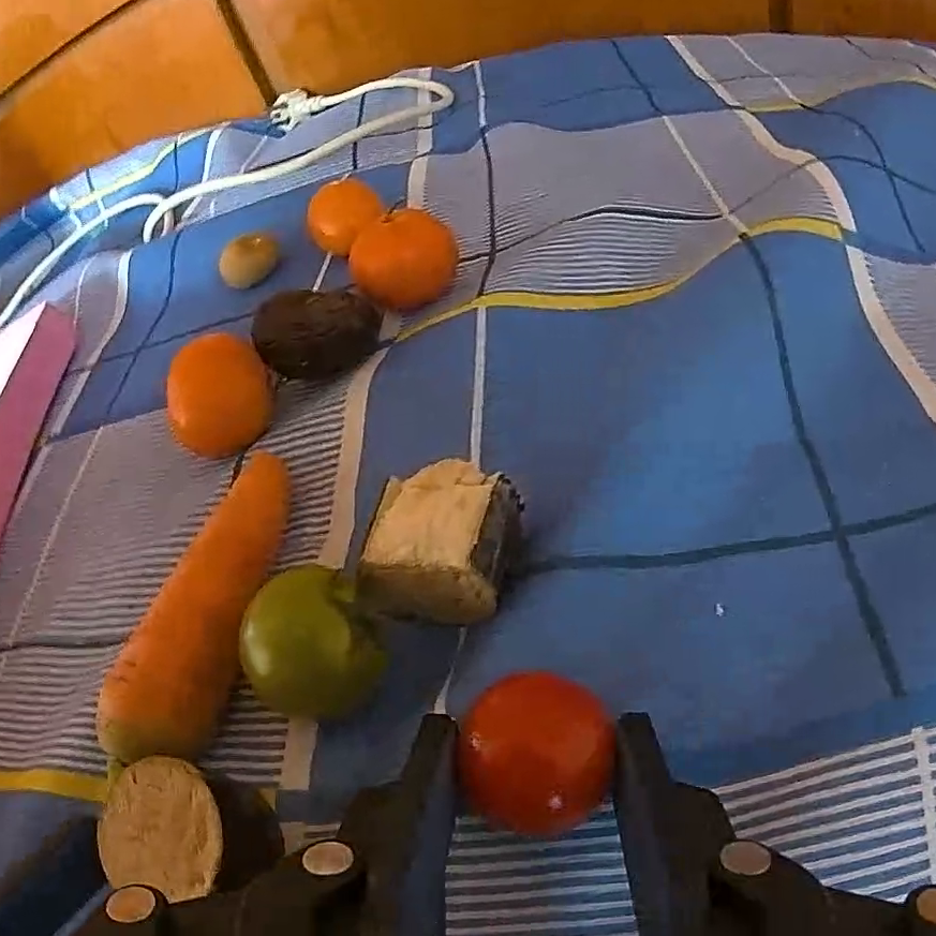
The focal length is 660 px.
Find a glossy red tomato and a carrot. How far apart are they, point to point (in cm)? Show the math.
Glossy red tomato: at (538, 753), depth ≈ 10.7 cm
Carrot: at (195, 613), depth ≈ 14.1 cm
Offset across the image ≈ 8.3 cm
Depth offset = 14.1 - 10.7 = 3.4 cm
Total distance = √(offset across the image² + depth offset²) = √(8.3² + 3.4²) = 9.0 cm
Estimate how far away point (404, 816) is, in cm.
8.7
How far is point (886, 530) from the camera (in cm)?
13.5
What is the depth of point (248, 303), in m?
0.26
